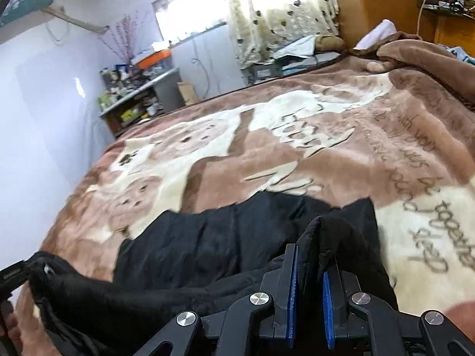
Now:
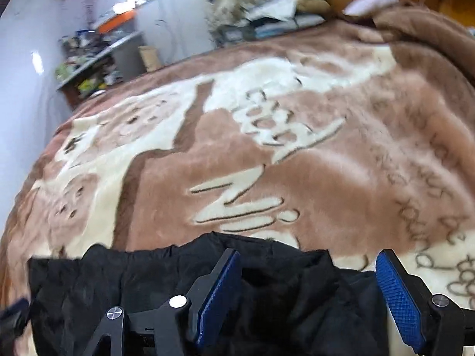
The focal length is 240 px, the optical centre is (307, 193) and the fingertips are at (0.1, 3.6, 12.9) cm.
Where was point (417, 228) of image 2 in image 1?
[402, 185]
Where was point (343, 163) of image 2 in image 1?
[352, 153]
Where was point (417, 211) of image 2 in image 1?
[401, 175]
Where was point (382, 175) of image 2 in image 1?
[377, 157]
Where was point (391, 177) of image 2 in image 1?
[384, 157]
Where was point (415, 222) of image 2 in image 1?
[400, 182]
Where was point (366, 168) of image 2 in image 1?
[367, 155]
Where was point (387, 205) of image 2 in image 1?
[380, 173]
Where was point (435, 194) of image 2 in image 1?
[416, 165]
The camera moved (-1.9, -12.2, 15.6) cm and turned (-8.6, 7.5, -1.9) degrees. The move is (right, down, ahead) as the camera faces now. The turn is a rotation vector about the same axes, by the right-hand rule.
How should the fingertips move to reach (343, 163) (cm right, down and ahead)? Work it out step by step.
In image 1: (352, 153)
Lens distortion: small
Without the rotation = (352, 153) rotated by (8.6, -7.5, 1.9) degrees = (323, 117)
Disparity in y = 117 − 163 = -46 px
Pixels from centre = 117 − 193 = -76 px
Depth = (focal length × move down − pixels from centre × move ahead) ÷ disparity = (240 × (-12.2) − (-76) × 15.6) ÷ (-46) = (-2928 − (-1185.6)) ÷ (-46) = -1742.4 ÷ (-46) = 37.9 cm
Right of the camera = (x − centre x) × depth ÷ focal length = (343 − 307) × 37.9 ÷ 240 = 5.7 cm
Down from the camera = (y − centre y) × depth ÷ focal length = (163 − 193) × 37.9 ÷ 240 = -4.7 cm
Offset = (right, down, depth) − fingertips = (5.7, -4.7, 37.9) − (0.1, 3.6, 12.9) = (5.6, -8.3, 25.0) cm
Would the fingertips close on that exact spot? no
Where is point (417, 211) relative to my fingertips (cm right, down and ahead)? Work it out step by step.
In image 1: (401, 175)
Lens distortion: small
Without the rotation = (401, 175) rotated by (8.6, -7.5, 1.9) degrees = (369, 142)
Disparity in y = 142 − 211 = -69 px
Pixels from centre = 142 − 193 = -51 px
Depth = (focal length × move down − pixels from centre × move ahead) ÷ disparity = (240 × (-12.2) − (-51) × 15.6) ÷ (-69) = (-2928 − (-795.6)) ÷ (-69) = -2132.4 ÷ (-69) = 30.9 cm
Right of the camera ≈ 15.3 cm
Down from the camera ≈ 2.6 cm
Offset = (right, down, depth) − fingertips = (15.3, 2.6, 30.9) − (0.1, 3.6, 12.9) = (15.2, -1.0, 18.0) cm
Would the fingertips close on that exact spot? no
